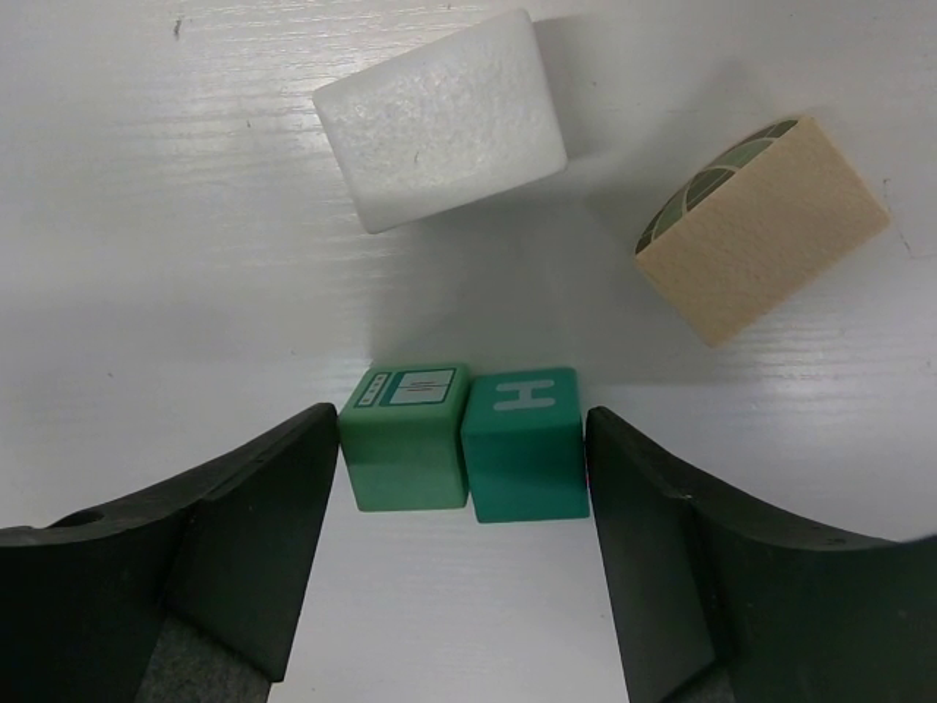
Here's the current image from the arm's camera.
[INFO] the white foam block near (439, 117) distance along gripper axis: 0.023 m.
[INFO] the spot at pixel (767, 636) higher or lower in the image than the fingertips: Lower.
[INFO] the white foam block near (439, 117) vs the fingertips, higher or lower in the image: Higher.
